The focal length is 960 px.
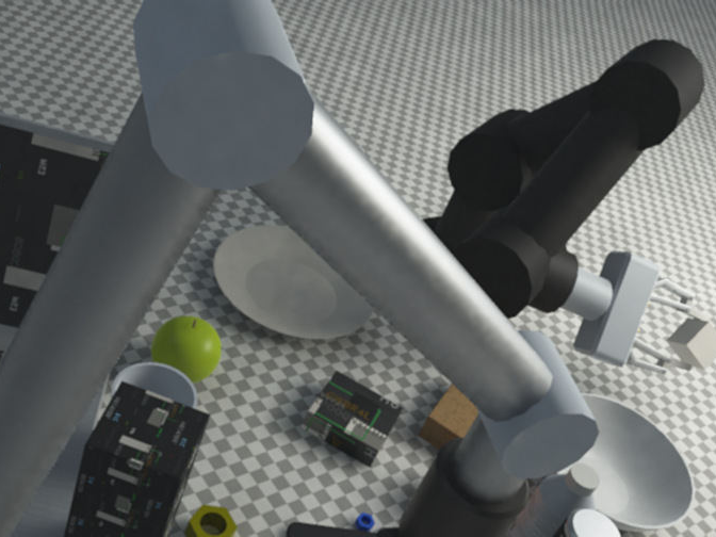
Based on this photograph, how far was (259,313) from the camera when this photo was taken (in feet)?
3.651

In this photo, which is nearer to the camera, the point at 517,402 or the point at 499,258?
the point at 517,402

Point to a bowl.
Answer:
(636, 469)

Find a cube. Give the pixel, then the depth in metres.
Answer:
[697,343], 1.161 metres

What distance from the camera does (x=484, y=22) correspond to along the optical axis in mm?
2044

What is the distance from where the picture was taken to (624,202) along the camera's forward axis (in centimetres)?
163.2

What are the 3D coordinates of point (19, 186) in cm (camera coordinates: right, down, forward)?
(-32.2, -7.8, 91.6)

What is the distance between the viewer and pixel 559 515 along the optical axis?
918 millimetres

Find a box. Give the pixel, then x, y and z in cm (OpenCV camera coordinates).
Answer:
(352, 418), at (-0.6, 15.7, 100.9)

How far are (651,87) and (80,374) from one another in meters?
0.778

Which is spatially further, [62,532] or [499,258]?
[499,258]

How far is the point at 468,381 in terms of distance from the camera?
0.525 m

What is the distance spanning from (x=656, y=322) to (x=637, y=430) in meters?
0.300

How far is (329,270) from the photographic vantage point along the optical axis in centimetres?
121.9

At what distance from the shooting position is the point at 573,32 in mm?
2173

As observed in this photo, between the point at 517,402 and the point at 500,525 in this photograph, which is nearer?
the point at 517,402

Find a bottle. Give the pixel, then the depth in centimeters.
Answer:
[556,502], 92.0 centimeters

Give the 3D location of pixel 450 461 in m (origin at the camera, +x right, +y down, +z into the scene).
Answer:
(0.060, 0.127, 0.632)

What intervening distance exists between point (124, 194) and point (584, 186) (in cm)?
75.7

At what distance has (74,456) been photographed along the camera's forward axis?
883 millimetres

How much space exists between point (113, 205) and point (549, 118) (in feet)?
2.705
